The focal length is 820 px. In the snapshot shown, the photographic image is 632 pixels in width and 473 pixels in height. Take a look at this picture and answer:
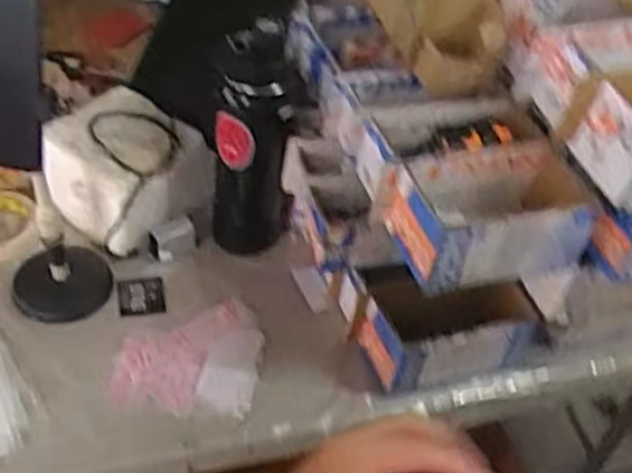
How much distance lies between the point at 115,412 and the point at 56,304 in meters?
0.16

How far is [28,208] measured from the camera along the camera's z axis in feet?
3.18

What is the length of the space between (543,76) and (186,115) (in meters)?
0.41

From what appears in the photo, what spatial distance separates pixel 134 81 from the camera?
1034mm

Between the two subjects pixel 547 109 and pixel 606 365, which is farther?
pixel 606 365

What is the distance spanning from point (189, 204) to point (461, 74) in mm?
360

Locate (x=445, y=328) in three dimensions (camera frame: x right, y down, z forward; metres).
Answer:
(0.130, 0.093, 0.837)

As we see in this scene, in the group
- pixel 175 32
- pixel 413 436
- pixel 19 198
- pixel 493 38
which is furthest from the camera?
pixel 175 32

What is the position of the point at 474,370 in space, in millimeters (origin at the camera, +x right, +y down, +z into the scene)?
(167, 142, 877)

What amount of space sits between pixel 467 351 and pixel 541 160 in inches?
8.23

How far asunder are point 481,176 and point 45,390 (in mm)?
479

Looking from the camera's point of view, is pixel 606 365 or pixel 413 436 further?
pixel 606 365

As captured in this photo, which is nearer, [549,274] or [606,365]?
[549,274]

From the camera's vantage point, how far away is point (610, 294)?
0.85 metres

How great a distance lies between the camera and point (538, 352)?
0.91 meters

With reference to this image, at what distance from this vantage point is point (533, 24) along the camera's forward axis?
2.692 feet

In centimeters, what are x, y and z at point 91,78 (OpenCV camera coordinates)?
(-33.3, -23.4, 120.6)

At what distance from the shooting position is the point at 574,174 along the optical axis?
792 mm

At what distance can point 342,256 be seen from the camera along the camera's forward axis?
0.84 metres

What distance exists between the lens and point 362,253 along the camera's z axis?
852mm

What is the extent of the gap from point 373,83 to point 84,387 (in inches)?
16.82

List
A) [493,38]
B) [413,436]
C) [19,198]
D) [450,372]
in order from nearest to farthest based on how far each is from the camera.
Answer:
[413,436], [493,38], [450,372], [19,198]

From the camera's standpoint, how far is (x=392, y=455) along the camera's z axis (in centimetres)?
47.2
